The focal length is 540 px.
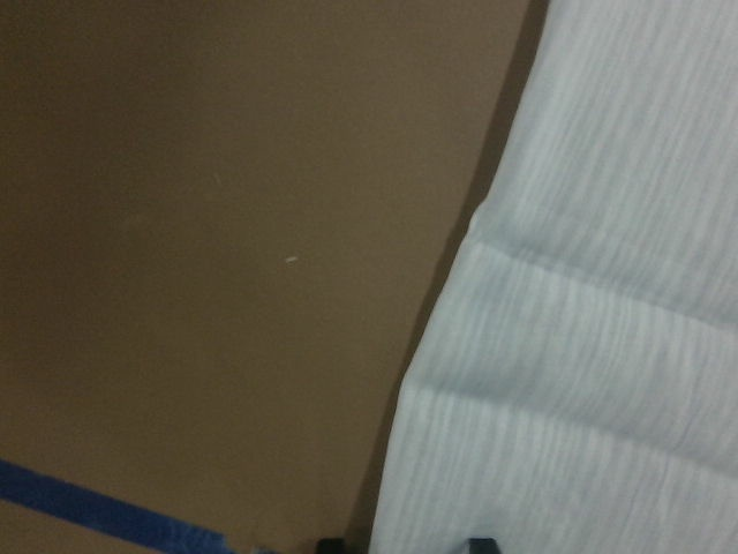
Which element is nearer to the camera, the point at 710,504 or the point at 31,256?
the point at 31,256

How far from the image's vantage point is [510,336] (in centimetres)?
15.3

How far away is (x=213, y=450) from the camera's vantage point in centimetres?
14.7

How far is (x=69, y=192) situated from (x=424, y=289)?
0.099m

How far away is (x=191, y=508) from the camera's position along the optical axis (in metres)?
0.147

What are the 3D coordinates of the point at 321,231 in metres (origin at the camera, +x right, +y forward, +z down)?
(-0.013, 0.148, -0.014)

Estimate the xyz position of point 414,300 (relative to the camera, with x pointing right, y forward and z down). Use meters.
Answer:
(0.013, 0.152, 0.006)

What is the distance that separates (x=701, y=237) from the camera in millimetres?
159

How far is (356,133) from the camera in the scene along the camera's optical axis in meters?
0.149

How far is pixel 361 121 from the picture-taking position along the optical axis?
0.149m

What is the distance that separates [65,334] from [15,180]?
4.2 cm

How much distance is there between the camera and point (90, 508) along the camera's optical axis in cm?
14.4

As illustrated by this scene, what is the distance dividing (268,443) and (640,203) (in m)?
0.127

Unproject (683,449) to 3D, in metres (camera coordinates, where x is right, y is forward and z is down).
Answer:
(0.094, 0.160, 0.051)

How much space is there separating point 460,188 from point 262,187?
2.19 inches

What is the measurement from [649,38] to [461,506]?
14.5 cm

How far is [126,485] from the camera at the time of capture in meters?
0.145

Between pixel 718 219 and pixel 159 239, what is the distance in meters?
0.161

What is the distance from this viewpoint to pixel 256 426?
0.148 m
